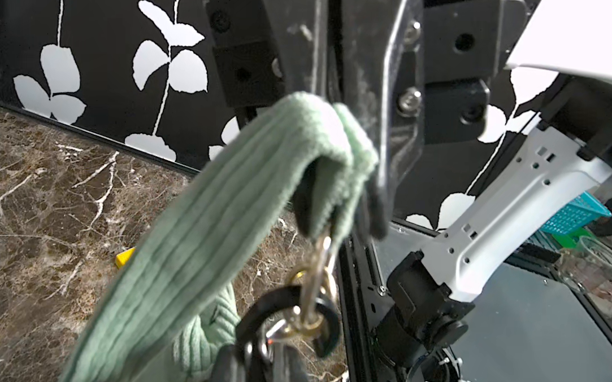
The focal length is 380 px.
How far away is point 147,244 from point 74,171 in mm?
577

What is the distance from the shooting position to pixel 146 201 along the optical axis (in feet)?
1.88

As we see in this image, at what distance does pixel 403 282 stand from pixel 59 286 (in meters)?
0.40

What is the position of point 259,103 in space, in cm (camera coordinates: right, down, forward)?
(-1.9, -3.4, 15.0)

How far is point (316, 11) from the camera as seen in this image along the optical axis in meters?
0.10

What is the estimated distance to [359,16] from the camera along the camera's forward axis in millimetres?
96

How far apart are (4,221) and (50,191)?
7.4 centimetres

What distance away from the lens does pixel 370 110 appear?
0.08m

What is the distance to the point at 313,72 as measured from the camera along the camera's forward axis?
0.291 ft

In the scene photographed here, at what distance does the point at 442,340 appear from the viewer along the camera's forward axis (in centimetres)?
48.4

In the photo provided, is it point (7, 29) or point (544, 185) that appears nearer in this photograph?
point (544, 185)

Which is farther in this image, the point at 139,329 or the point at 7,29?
the point at 7,29

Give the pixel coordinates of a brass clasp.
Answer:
[311, 282]

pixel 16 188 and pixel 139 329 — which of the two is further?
pixel 16 188

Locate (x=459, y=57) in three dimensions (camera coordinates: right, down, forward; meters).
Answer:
(0.052, -0.044, 0.134)

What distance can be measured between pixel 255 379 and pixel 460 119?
107mm

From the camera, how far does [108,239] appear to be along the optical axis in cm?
49.5

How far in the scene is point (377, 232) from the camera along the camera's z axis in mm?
79
